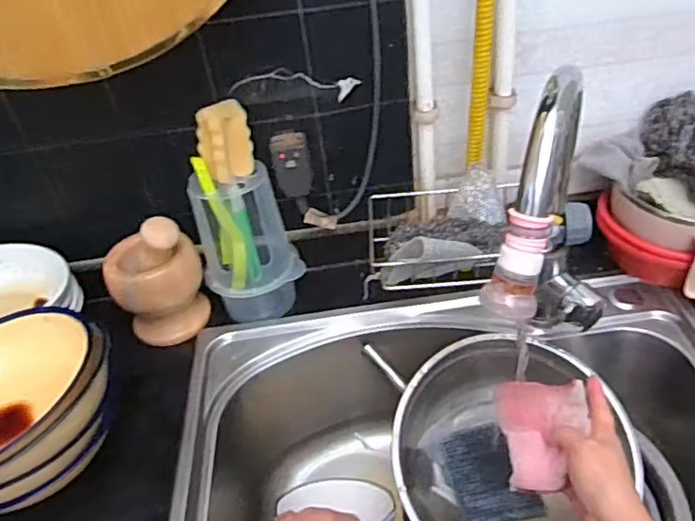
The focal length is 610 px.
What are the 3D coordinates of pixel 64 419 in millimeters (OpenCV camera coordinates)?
(-242, 137, 534)

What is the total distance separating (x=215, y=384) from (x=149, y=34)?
0.369m

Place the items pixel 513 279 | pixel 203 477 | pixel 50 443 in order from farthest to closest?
1. pixel 203 477
2. pixel 50 443
3. pixel 513 279

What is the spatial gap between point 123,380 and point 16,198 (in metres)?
0.253

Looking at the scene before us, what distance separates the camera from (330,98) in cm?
69.2

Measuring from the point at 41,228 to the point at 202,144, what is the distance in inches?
10.75

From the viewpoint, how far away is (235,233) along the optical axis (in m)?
0.693

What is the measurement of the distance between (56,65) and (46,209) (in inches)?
11.29

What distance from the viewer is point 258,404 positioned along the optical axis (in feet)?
2.574

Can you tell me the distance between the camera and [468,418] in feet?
2.346

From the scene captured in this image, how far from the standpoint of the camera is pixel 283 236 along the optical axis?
74.7 centimetres

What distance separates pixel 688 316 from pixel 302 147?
478mm

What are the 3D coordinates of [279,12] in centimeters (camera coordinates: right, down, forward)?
(-7.0, -25.9, 64.1)

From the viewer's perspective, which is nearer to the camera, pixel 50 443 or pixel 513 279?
pixel 513 279

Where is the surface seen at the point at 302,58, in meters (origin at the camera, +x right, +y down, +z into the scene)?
(-0.049, -0.221, 0.668)

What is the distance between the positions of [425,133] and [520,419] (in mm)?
338

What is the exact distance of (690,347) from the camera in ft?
2.126

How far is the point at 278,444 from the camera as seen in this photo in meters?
0.809

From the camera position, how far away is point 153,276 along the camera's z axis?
68.2cm

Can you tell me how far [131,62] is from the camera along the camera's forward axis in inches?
21.38

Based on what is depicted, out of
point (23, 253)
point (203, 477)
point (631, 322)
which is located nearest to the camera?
point (203, 477)

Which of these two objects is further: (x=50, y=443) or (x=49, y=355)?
(x=49, y=355)
